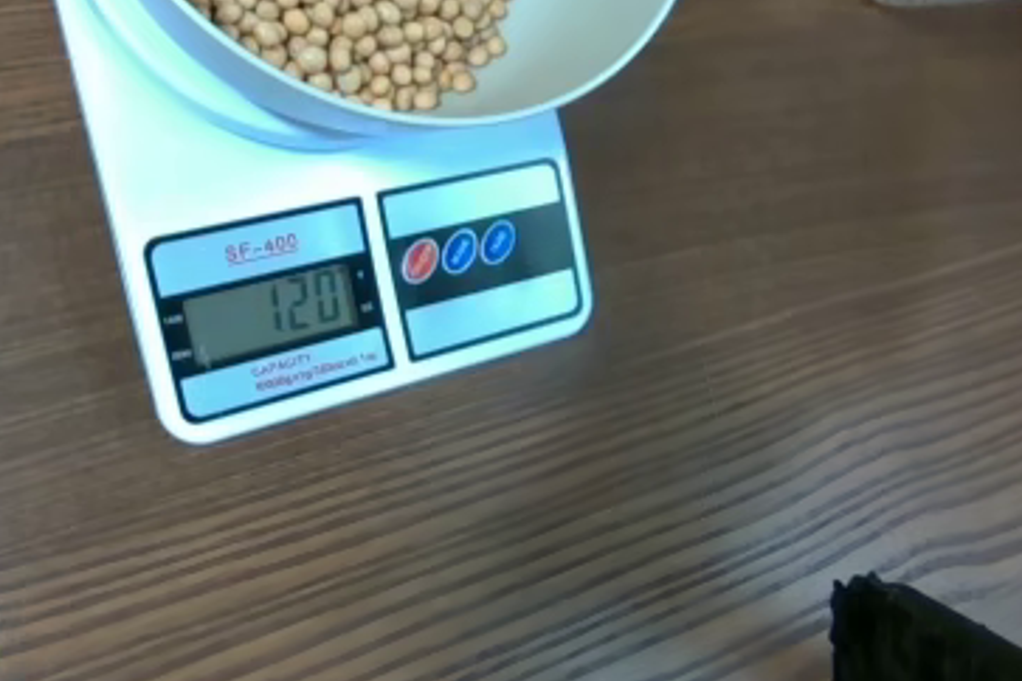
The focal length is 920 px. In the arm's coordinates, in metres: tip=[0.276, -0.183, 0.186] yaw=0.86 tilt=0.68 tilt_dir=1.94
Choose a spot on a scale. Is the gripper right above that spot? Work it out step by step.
Scale: at (347, 265)
Going straight down, the gripper lands at: (193, 485)
Error right in the image ≈ 0.041 m
Error up in the image ≈ 0.069 m
Image right, in the arm's axes = (cos(yaw), sin(yaw)) = (cos(0.86), sin(0.86)) = (0.652, 0.758)
Image up, in the arm's axes = (-sin(yaw), cos(yaw)) = (-0.758, 0.652)
Move = error right × image right + error up × image up = 0.041 × (0.652, 0.758) + 0.069 × (-0.758, 0.652) = (-0.026, 0.076) m
Target = tip + move = (0.276, -0.183) + (-0.026, 0.076) = (0.250, -0.107) m
Length of the move = √((-0.026)² + 0.076²) = 0.080 m
Lined up (within 0.02 m)? 0.080 ≥ 0.02, so no
